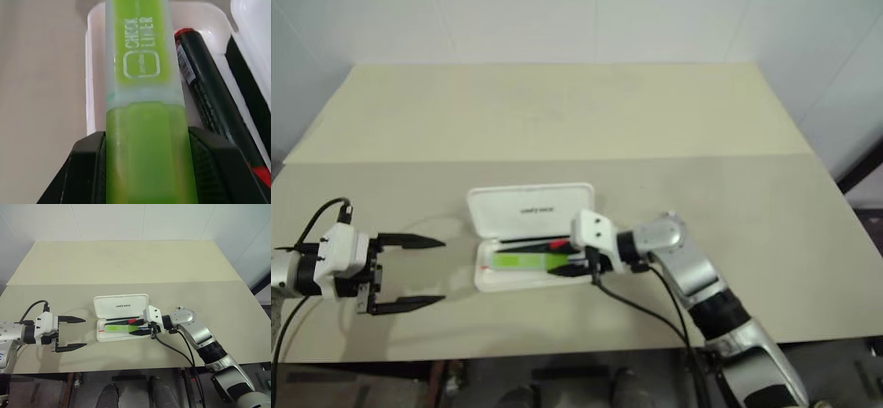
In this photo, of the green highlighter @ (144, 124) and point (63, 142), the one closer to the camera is the green highlighter @ (144, 124).
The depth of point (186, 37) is nineteen centimetres.
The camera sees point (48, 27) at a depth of twenty-three centimetres.
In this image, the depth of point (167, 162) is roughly nine centimetres.
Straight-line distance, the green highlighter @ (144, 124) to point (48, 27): sixteen centimetres.
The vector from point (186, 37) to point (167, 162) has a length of twelve centimetres.
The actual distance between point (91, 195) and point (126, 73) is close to five centimetres.
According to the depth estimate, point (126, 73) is ten centimetres from the camera.
